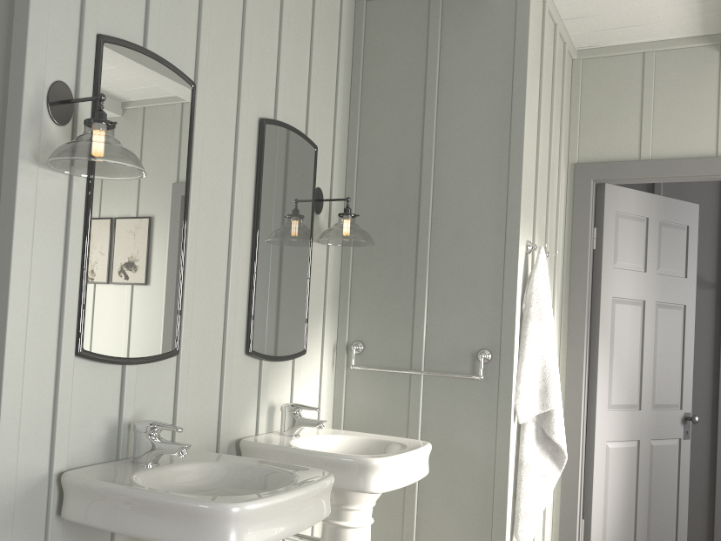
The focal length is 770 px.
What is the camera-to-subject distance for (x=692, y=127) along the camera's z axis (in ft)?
12.5

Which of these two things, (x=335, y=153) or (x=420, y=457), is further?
(x=335, y=153)

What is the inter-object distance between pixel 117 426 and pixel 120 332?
26 centimetres

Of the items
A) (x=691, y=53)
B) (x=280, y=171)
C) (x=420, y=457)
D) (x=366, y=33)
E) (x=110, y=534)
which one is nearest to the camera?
(x=110, y=534)

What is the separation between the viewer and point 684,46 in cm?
385

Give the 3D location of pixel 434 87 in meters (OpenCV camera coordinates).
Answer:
(0.31, -0.75, 3.24)

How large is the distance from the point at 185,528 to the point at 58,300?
65 cm

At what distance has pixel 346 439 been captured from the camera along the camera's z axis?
2.90 m

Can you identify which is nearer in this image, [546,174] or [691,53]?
[546,174]

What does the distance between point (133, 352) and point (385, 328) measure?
4.48 ft

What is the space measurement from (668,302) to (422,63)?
199 cm

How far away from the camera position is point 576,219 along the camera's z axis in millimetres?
3957

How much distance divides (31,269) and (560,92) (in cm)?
278

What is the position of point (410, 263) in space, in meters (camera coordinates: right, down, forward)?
(0.21, -0.03, 3.22)

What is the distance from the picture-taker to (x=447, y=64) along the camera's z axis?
10.6 ft

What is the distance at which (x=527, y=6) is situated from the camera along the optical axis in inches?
123

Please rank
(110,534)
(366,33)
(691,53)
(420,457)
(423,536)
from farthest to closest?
(691,53), (366,33), (423,536), (420,457), (110,534)

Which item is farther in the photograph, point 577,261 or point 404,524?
point 577,261

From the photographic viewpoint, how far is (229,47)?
2539 millimetres

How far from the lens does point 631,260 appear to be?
409 cm

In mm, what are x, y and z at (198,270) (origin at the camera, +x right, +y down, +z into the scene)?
(-509, 0, 2396)

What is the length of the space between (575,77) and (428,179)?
1.31 metres

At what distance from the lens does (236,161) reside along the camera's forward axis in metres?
2.57
